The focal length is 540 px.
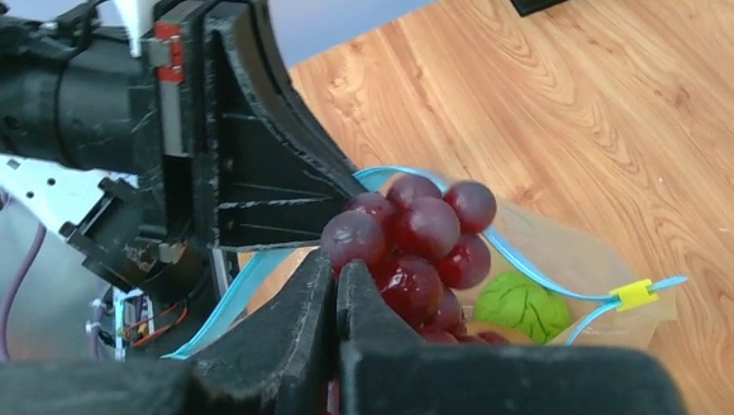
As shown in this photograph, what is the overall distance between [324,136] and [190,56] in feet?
0.24

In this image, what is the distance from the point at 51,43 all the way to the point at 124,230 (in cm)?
27.4

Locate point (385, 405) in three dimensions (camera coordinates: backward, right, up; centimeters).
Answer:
(-3.3, 0.1, -1.2)

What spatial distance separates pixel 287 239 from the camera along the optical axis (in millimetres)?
239

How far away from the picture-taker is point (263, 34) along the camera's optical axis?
21.1 centimetres

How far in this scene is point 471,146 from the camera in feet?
1.82

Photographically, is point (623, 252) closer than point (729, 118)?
Yes

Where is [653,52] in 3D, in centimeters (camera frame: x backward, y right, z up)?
(-55.3, 29.3, 15.9)

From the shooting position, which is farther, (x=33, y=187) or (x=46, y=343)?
(x=46, y=343)

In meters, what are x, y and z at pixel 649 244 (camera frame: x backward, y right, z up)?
(-0.450, 0.234, -0.031)

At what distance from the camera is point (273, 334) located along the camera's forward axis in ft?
0.29

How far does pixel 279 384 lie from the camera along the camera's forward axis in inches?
2.58

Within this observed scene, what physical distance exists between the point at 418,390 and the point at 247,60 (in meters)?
0.17

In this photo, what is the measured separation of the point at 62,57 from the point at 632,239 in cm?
43.1

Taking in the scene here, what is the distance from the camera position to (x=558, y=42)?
1.959 feet

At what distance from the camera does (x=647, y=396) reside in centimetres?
3.4

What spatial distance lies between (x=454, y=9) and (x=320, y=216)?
0.52 m

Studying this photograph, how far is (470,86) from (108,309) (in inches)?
18.10

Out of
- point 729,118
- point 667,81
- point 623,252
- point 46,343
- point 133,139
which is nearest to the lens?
point 133,139

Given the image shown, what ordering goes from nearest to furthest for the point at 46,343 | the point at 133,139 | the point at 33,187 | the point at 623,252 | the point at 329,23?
the point at 133,139 → the point at 33,187 → the point at 623,252 → the point at 46,343 → the point at 329,23

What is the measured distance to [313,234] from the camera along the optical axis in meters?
0.24

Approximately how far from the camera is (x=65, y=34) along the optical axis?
20.1 centimetres

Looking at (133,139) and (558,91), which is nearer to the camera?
(133,139)
